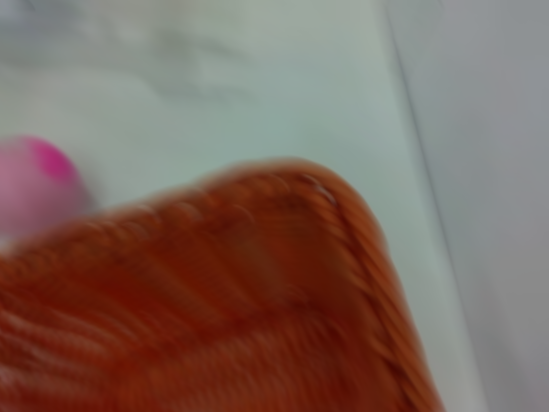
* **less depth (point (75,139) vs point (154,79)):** Point (75,139).
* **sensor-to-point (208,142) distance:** 0.438 meters.
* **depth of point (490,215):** 0.366 meters.
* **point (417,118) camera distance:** 0.498 meters.
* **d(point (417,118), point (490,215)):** 0.160 meters.
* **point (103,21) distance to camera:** 0.498 meters.
